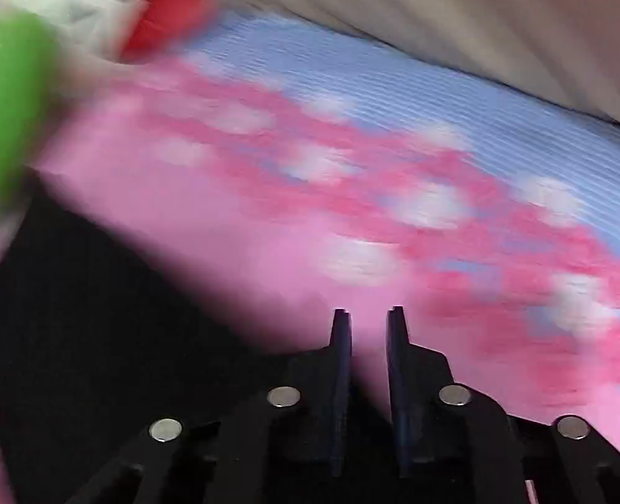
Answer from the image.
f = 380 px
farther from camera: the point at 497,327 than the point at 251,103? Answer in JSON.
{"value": false}
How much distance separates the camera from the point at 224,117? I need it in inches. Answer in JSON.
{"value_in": 7.0}
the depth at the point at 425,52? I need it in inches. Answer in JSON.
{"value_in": 7.2}
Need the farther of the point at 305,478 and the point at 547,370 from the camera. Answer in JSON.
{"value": "point at 547,370"}
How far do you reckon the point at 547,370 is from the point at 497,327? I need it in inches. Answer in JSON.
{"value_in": 0.8}
